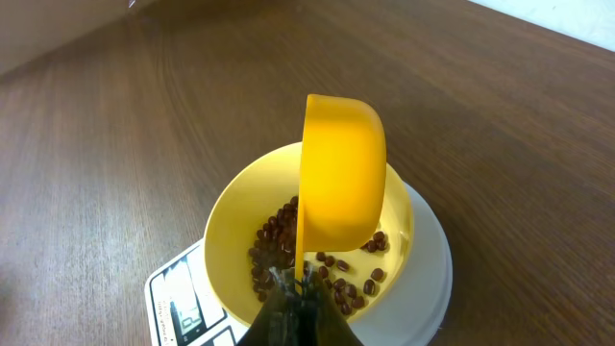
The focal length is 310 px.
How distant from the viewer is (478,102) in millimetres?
307

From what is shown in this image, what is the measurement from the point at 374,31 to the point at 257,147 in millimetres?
240

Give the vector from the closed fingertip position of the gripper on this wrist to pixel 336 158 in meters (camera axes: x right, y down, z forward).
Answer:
(0.011, -0.039, 0.006)

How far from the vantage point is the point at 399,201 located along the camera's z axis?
175mm

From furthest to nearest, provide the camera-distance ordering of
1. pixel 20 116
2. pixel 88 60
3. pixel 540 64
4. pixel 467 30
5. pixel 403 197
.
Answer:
pixel 88 60 > pixel 20 116 > pixel 467 30 > pixel 540 64 > pixel 403 197

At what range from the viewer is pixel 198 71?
18.95 inches

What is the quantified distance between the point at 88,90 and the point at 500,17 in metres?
0.638

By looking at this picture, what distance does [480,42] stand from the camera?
359mm

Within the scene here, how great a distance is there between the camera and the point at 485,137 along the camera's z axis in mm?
279

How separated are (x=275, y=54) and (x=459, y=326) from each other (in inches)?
15.82

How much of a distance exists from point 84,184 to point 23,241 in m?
0.085

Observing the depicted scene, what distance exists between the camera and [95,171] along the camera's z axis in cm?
39.3

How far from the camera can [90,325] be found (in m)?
0.264

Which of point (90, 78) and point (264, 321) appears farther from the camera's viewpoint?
point (90, 78)

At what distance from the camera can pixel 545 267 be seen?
20.6cm

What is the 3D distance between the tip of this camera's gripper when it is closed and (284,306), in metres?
0.026

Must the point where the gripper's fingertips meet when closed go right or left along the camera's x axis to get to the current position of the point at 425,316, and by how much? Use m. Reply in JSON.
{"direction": "right", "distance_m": 0.068}

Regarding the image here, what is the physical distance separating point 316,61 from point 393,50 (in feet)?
0.327

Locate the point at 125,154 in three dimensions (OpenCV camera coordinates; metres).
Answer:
(-0.231, -0.023, 0.399)

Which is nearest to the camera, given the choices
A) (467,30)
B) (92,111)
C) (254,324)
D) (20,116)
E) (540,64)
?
(254,324)

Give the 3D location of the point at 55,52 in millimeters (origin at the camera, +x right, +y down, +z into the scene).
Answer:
(-565, -272, 699)

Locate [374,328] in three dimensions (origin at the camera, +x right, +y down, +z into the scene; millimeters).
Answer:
(39, 88, 175)

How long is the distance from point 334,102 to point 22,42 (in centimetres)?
88.7

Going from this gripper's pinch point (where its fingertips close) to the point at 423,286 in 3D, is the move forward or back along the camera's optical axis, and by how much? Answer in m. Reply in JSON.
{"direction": "forward", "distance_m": 0.086}

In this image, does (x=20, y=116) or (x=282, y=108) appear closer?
(x=282, y=108)

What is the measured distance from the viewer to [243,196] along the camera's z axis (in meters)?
0.209

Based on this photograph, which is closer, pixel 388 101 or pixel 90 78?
pixel 388 101
